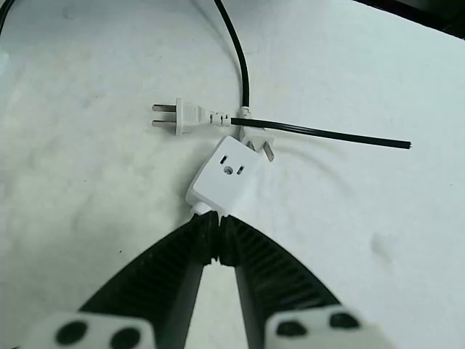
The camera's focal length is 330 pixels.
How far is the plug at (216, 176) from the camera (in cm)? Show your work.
True span ≈ 3.1 cm
Endpoints: (201, 167), (242, 192)
Span in pixels = √((242 - 201)² + (192 - 167)²) = 48 px
Distance = focal length · true span / span in pixels = 330 · 3.1 / 48 = 21.3 cm
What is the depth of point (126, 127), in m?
0.24
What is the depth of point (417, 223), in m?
0.27
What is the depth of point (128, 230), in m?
0.20
